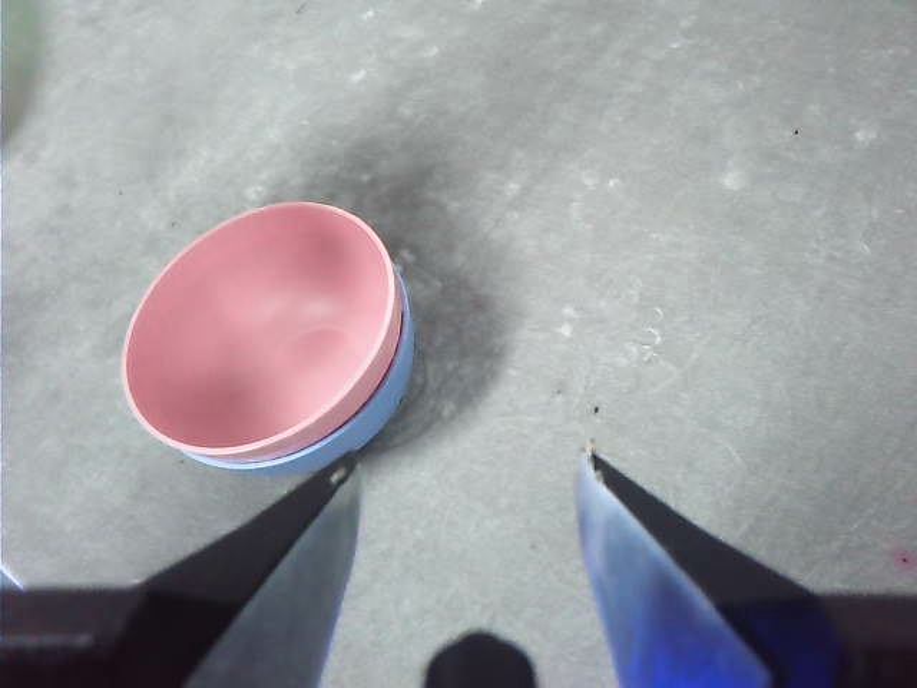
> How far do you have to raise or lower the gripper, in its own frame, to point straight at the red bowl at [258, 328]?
2.7 in down
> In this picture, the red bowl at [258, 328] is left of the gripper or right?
Left
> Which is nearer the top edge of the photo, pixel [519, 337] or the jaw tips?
Pixel [519, 337]
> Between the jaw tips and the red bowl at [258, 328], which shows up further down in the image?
The jaw tips
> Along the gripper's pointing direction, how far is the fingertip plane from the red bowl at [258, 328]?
11.0 in
